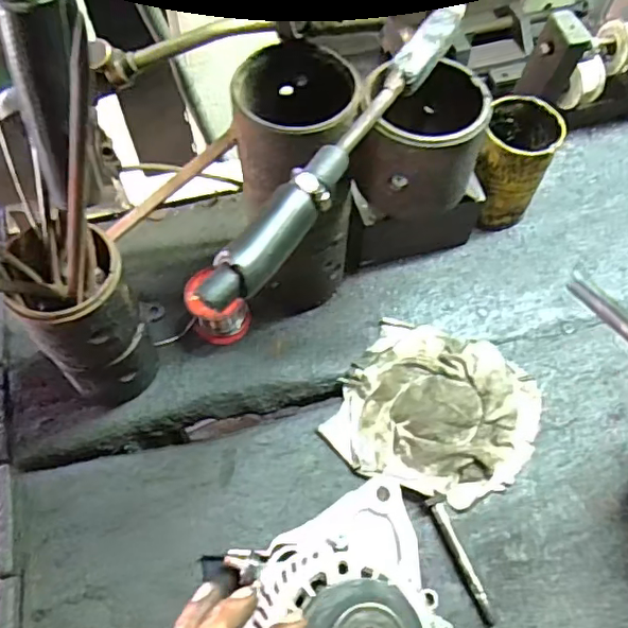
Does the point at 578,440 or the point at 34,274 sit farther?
the point at 578,440

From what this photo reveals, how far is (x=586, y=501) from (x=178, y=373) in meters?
0.37

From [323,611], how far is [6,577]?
0.28m

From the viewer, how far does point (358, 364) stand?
553mm

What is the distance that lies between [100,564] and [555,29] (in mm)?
612

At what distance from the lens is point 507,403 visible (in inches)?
20.71

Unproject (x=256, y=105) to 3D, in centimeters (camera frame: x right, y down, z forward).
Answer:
(-4.4, -15.8, 45.3)

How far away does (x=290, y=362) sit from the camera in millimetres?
558

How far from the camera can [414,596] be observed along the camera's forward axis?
1.230 feet

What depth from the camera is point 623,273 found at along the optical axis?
59.1 centimetres

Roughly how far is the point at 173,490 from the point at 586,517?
1.137 ft

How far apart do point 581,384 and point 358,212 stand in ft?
0.84

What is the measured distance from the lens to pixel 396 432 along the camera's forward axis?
0.52 m

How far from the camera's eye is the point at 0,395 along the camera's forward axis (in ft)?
1.75

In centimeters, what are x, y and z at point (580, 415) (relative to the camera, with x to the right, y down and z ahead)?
(23.8, 9.0, 53.4)

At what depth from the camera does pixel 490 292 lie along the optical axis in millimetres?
584

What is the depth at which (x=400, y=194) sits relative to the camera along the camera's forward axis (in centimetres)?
42.4

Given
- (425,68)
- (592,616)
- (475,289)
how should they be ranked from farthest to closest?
(475,289)
(592,616)
(425,68)

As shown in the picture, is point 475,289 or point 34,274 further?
point 475,289

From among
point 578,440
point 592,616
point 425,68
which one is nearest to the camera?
point 425,68

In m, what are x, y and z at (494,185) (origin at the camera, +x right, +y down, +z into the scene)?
(0.173, -0.123, 0.572)

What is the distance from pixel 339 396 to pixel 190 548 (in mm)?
183
